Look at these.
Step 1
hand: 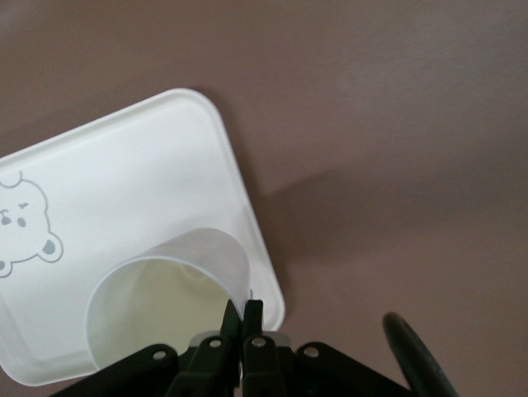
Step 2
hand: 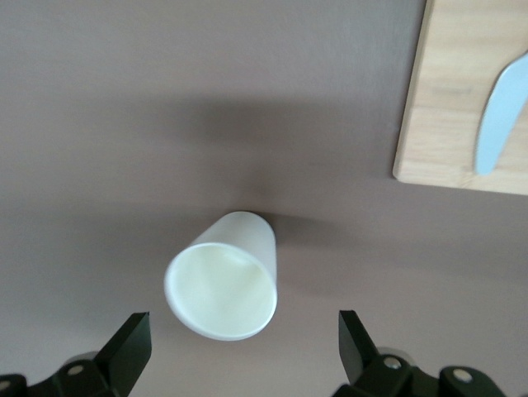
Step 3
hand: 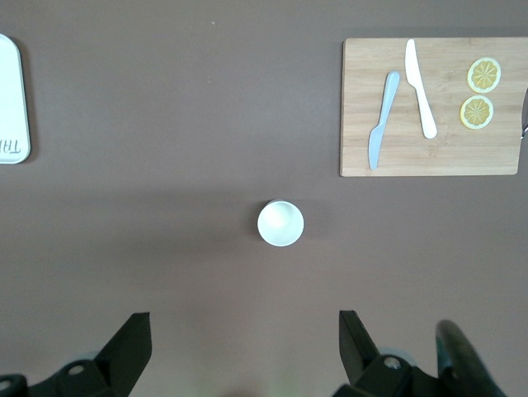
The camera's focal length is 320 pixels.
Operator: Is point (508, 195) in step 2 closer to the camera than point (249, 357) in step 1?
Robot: no
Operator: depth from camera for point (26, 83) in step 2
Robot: around 264 mm
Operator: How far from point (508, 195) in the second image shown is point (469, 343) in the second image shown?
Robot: around 144 mm
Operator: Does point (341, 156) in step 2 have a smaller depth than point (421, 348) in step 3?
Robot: yes
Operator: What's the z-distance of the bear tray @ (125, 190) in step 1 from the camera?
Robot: around 276 mm
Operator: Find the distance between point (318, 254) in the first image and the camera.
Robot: around 269 mm
